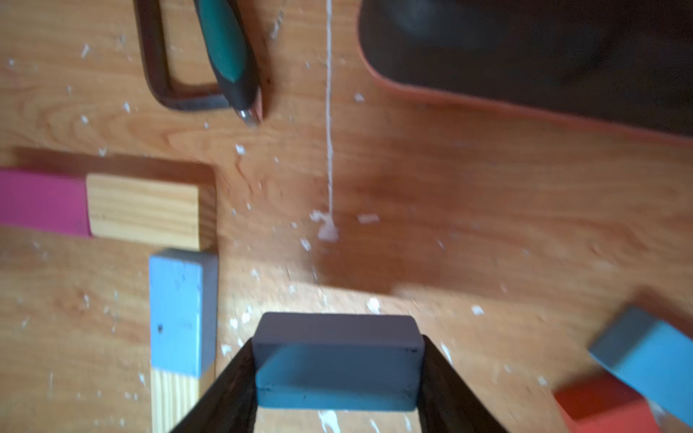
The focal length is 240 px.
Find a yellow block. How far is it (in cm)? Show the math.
Position in the image: (155, 212)
Edges: (88, 205), (215, 219)
Span in the image = sqrt((215 - 88)^2 + (219 - 205)^2) = 128 px
Real span: about 6.3 cm
Depth = focal length * real span / span in the image = 240 * 6.3 / 128 = 11.8 cm
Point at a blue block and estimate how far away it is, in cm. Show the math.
Position in the image: (184, 272)
Edges: (181, 374), (183, 251)
Span in the image = sqrt((183 - 181)^2 + (374 - 251)^2) = 123 px
Real span: about 6.3 cm
Depth = focal length * real span / span in the image = 240 * 6.3 / 123 = 12.3 cm
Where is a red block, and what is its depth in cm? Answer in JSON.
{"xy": [600, 405], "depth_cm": 10.9}
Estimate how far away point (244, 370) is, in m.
0.08
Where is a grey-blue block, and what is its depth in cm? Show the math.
Position in the image: (330, 361)
Edges: (254, 359), (422, 364)
Span in the image = sqrt((422 - 254)^2 + (364 - 359)^2) = 168 px
Real span: about 5.6 cm
Depth = focal length * real span / span in the image = 240 * 5.6 / 168 = 8.0 cm
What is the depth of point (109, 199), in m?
0.12
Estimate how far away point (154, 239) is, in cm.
12.1
